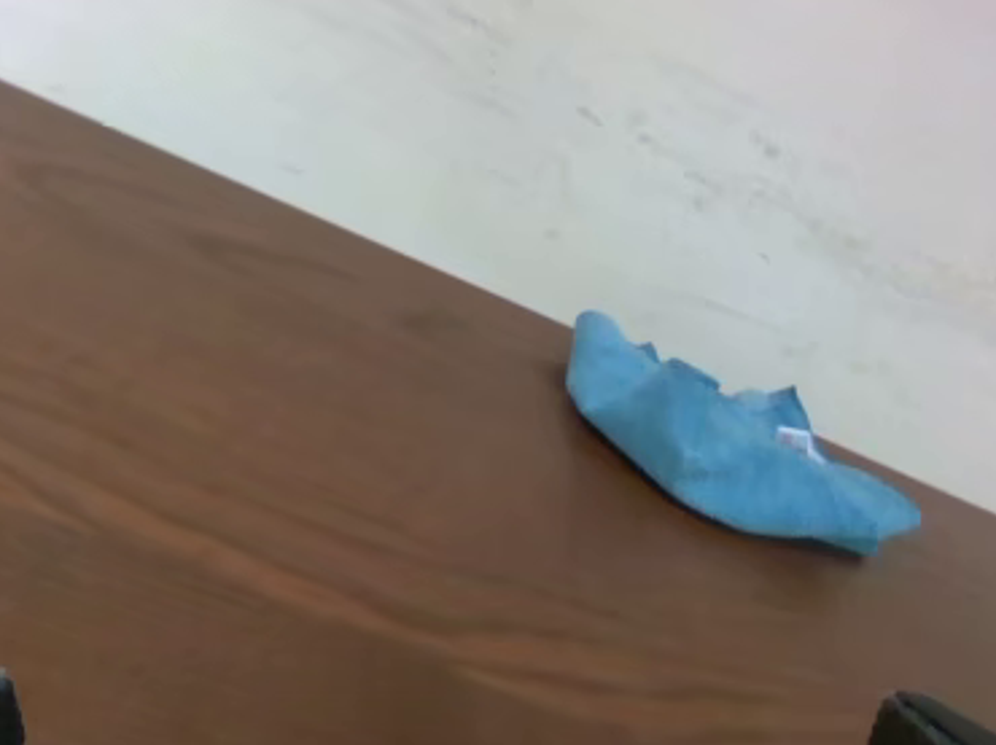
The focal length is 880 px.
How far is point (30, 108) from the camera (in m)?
0.557
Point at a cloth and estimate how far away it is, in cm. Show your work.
Position in the image: (725, 447)
Opposite edges: (568, 381), (919, 519)
Size in the image = sqrt((919 - 568)^2 + (519 - 381)^2) = 377 px
Physical size ≈ 21.4 cm
Distance from the camera = focal length * physical size / size in the image = 880 * 21.4 / 377 = 50.0 cm
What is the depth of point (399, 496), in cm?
39.8
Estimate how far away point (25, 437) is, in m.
0.336
